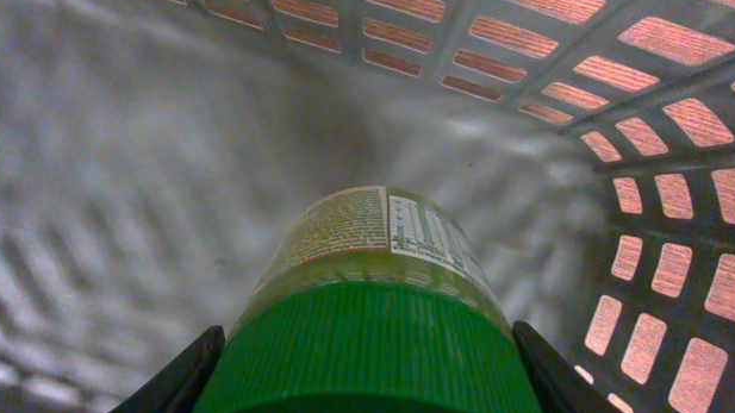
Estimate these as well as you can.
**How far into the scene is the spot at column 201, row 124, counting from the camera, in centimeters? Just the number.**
19.8

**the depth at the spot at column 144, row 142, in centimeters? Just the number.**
19.9

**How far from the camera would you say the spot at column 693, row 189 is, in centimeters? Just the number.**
13.7

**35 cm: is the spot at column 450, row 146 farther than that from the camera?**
no

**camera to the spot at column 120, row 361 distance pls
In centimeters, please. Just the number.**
20.9

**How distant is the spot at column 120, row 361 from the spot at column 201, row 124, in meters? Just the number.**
0.137

